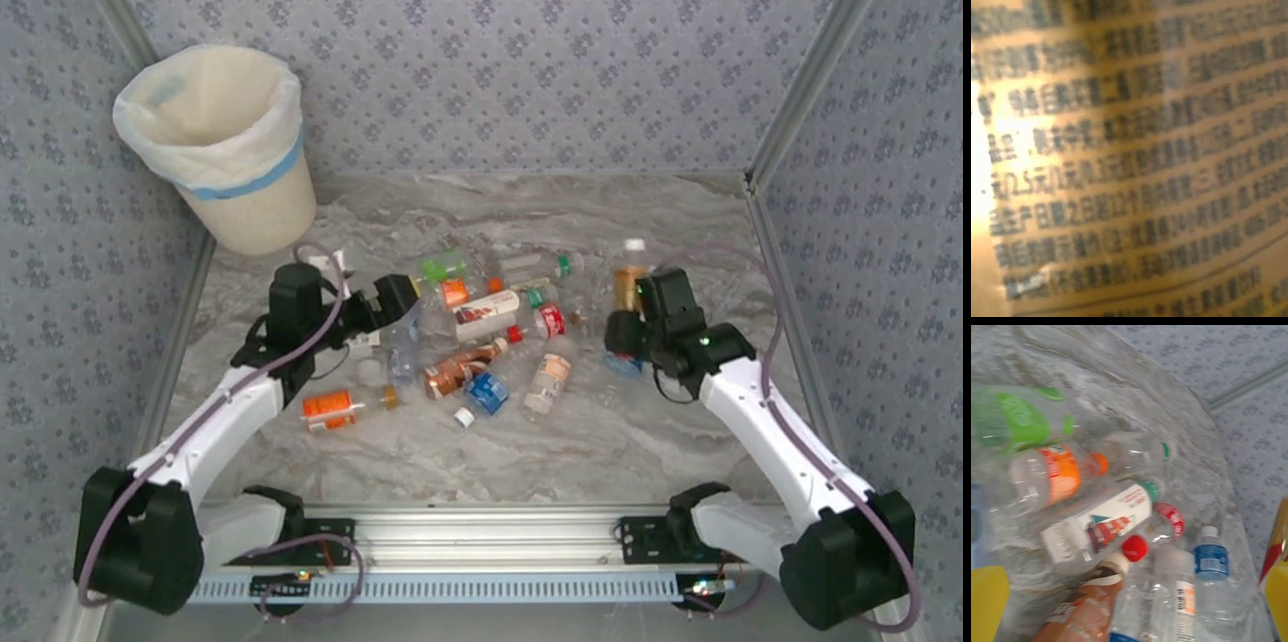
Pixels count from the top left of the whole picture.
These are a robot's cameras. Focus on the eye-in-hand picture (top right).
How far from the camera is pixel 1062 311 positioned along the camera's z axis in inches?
2.09

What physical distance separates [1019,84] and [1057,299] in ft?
0.082

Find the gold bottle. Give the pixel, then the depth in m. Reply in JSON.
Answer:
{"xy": [1140, 170], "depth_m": 0.053}

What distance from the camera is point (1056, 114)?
0.170ft

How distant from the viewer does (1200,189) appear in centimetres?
5.5

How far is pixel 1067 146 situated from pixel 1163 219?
1.4cm

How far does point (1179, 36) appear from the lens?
0.053 metres

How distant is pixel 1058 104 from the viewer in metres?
0.052

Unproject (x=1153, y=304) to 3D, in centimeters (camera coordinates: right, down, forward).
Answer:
(0.3, 1.7, 5.3)

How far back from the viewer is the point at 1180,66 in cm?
5.4

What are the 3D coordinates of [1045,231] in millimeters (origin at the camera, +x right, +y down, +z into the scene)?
(-10, 8, 52)

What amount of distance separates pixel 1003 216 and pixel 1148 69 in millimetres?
24

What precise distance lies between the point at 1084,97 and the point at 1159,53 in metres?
0.010

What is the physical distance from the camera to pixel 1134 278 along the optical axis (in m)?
0.053

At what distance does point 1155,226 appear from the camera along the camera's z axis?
0.054 metres
